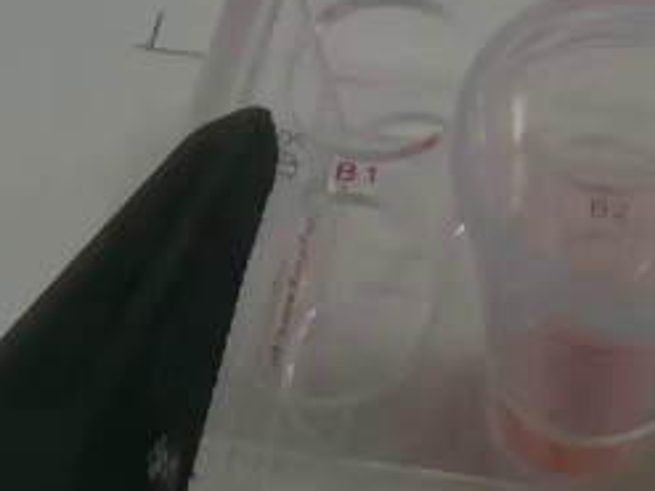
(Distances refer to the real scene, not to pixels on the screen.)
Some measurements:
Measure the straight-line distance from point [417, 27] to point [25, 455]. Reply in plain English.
Close to 16.5 centimeters.
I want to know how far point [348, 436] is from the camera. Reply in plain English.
About 17.9 centimeters from the camera.
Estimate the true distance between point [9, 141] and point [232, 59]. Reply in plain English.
It comes to 5.6 centimeters.
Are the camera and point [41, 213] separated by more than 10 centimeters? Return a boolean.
True
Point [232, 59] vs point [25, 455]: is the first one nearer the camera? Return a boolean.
False
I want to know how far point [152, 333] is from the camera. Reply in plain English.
The depth is 9.1 centimeters.
